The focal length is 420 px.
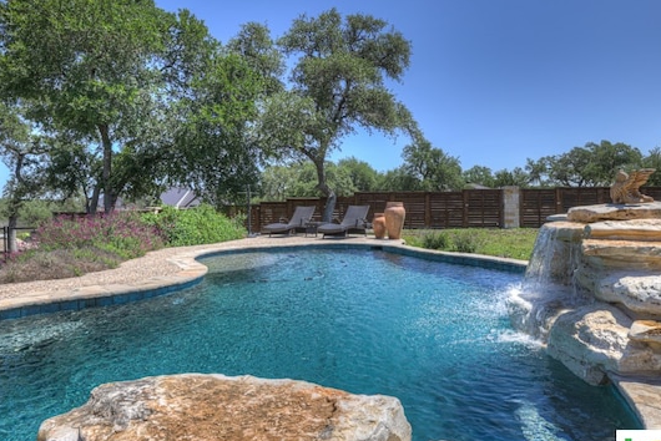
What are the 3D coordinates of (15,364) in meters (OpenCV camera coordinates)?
(-2.93, 1.34, 4.01)

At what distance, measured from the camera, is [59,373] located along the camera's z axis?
378 centimetres

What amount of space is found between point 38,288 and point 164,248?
5636 mm

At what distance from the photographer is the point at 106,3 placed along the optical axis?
12.7m

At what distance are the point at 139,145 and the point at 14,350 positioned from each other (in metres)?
11.6

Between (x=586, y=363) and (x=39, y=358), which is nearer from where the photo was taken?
(x=586, y=363)

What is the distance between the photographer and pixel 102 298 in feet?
19.3

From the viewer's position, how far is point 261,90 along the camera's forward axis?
16.0m

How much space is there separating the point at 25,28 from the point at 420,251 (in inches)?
511

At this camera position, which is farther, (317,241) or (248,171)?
(248,171)

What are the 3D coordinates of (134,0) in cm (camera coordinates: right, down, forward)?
(-680, -764, 1435)

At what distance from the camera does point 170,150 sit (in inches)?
589

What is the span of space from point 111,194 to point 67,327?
11440 millimetres

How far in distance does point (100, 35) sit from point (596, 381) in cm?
1437

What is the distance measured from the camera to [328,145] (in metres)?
18.1

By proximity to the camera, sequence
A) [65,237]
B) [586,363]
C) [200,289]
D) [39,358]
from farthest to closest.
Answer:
[65,237] > [200,289] > [39,358] > [586,363]

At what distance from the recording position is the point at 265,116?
599 inches

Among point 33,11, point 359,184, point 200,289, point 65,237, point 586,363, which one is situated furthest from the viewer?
point 359,184

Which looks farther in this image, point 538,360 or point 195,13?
point 195,13

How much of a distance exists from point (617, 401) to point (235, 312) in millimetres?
4239

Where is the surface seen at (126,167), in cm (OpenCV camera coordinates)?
(-739, -194, 1528)

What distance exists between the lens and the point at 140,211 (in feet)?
43.6

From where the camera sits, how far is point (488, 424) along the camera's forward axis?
2.79 meters
